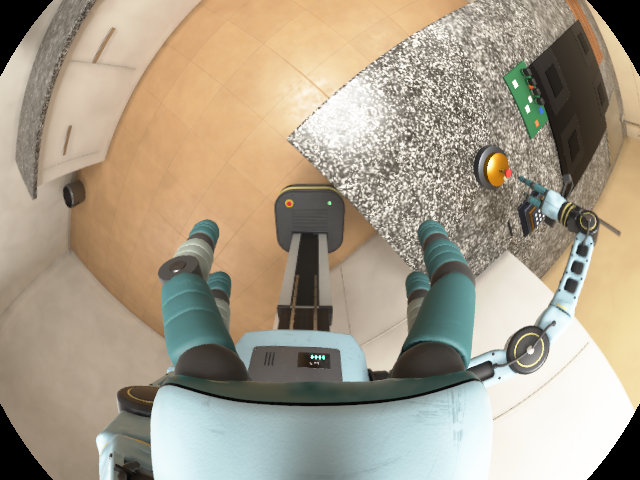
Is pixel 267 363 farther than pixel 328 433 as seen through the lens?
Yes

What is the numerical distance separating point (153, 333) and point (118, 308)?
0.66 metres

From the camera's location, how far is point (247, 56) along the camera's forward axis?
1.03 meters

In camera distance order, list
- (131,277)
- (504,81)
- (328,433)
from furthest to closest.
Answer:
(131,277) → (504,81) → (328,433)

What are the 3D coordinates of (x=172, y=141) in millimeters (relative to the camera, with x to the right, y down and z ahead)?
(-1133, -756, 1273)

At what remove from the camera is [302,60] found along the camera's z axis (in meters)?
1.07

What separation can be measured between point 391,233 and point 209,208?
1427mm

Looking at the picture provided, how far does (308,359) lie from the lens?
40.4cm

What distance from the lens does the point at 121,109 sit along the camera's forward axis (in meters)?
1.03

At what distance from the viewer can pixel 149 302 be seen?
207.5 centimetres

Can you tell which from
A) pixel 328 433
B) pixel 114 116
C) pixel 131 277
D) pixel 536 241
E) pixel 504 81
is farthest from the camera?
pixel 131 277

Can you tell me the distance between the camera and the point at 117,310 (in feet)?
6.66

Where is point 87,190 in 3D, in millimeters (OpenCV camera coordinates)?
(-2610, -556, 1365)

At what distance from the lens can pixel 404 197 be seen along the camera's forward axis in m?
0.60

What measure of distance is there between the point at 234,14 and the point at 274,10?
295 mm

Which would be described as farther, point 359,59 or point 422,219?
point 359,59

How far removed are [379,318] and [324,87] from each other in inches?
56.23

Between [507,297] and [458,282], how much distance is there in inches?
33.92

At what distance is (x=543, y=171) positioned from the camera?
1.710ft

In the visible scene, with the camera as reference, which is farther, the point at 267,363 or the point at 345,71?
the point at 345,71

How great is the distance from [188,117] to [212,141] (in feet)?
0.96

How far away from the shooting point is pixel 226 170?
1410 millimetres

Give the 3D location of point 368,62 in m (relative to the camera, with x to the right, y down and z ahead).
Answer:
(0.320, -1.173, 1.068)
